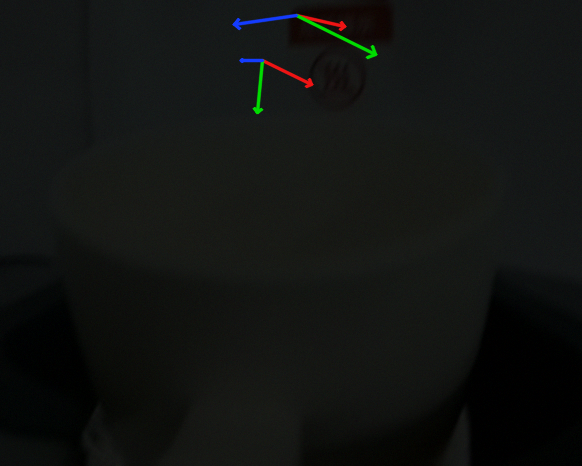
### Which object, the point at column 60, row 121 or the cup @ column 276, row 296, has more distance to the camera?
The point at column 60, row 121

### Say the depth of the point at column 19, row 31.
Roughly 38.1 centimeters

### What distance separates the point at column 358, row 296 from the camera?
Roughly 7.2 centimeters

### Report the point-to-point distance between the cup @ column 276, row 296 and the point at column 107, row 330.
Roughly 4.7 centimeters

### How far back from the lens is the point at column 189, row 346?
Roughly 7.7 centimeters

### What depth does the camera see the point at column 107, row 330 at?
Roughly 8.5 centimeters

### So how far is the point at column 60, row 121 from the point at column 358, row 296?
Roughly 61.8 centimeters

